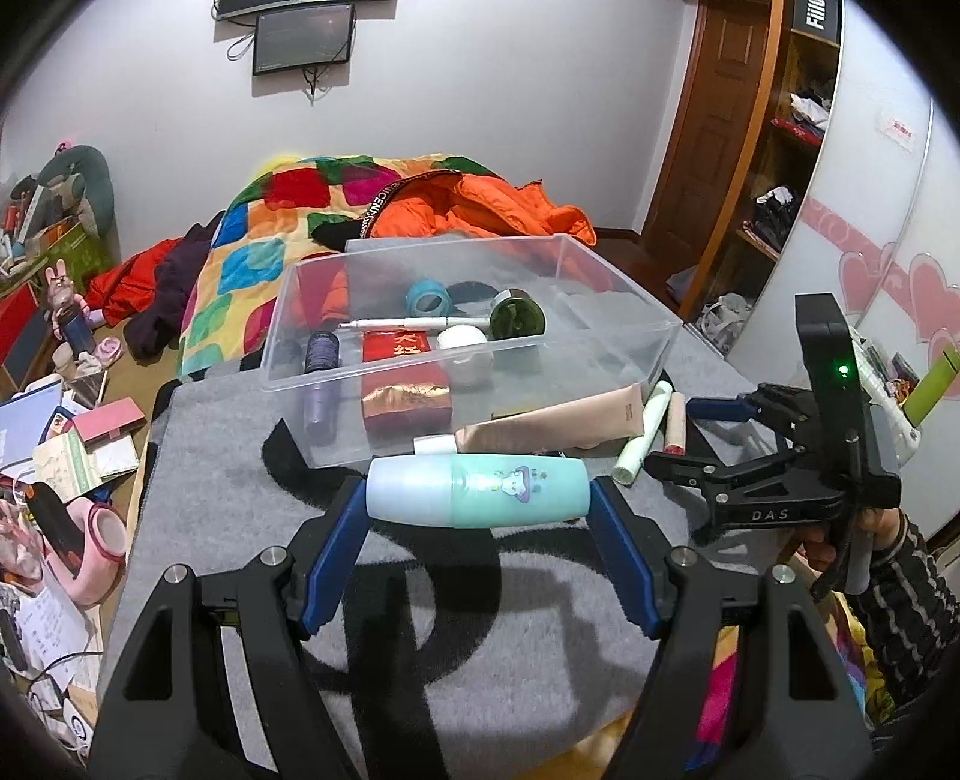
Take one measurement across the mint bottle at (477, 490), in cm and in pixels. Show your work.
Physical size: about 2.4 cm
Edges: (477, 528), (478, 454)
Size in pixels = sqrt((478 - 477)^2 + (528 - 454)^2) = 74 px
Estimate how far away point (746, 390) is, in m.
0.30
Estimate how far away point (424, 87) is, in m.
1.23
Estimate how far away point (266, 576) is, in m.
0.06
